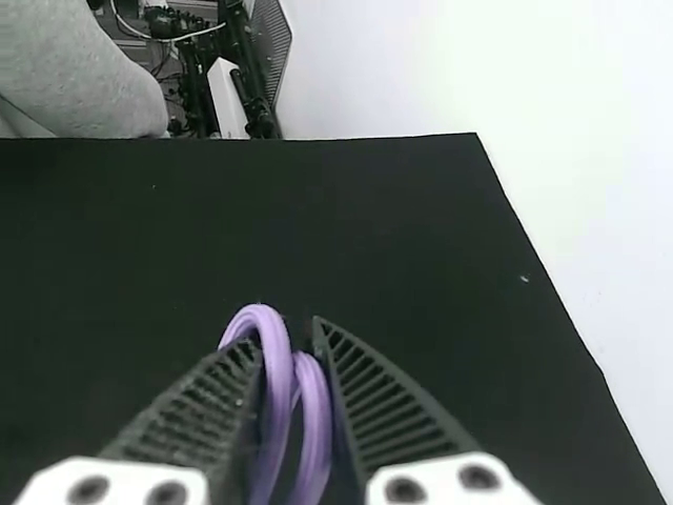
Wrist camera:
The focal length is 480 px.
**Determine whether the point at column 645, row 160 or the point at column 521, row 150 is closer to the camera.**
The point at column 645, row 160, by the look of it.

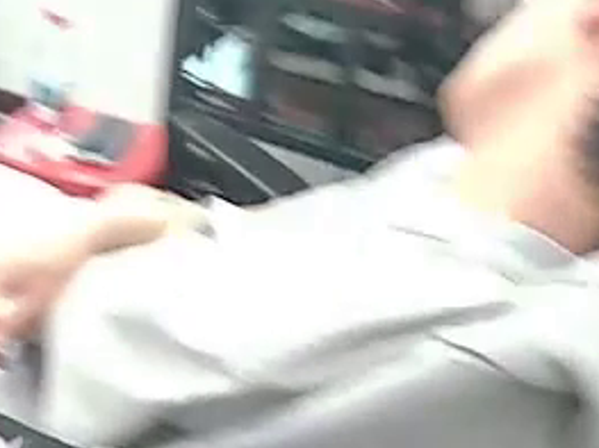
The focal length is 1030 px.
**Determine whether the point at column 142, row 230 or the point at column 376, row 278 is closer to the camera.**
The point at column 376, row 278, by the look of it.

